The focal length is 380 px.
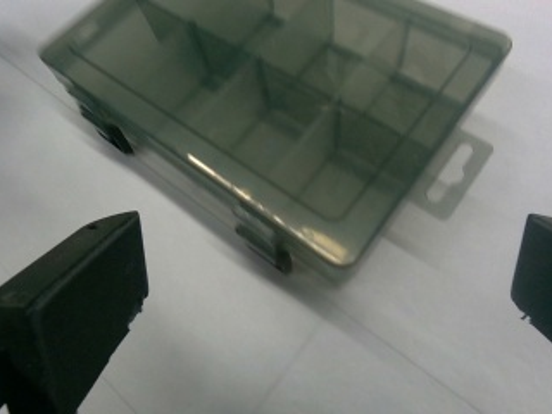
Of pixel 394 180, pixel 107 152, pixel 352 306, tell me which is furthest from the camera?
pixel 107 152

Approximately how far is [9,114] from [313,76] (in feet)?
0.667

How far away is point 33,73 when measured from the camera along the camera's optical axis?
10.58 inches

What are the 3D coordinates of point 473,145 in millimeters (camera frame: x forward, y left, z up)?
(157, -85, 26)

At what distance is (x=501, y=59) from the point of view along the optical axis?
6.43 inches

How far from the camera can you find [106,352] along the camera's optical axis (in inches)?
3.02

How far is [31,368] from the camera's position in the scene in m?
0.059

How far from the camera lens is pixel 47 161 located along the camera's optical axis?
9.27 inches

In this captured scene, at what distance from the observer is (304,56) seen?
0.221 meters

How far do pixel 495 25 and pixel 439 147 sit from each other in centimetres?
13.7

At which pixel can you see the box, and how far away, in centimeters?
(290, 111), 20.9 centimeters

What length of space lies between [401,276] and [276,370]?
0.072 m

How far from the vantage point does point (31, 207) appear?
22.3cm

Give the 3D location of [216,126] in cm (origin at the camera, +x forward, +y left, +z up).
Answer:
(19.0, 3.0, 4.0)

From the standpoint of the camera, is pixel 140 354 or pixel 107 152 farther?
pixel 107 152

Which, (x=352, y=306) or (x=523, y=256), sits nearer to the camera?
(x=523, y=256)

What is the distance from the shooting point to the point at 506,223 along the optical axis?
0.177 m

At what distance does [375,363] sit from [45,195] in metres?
0.205
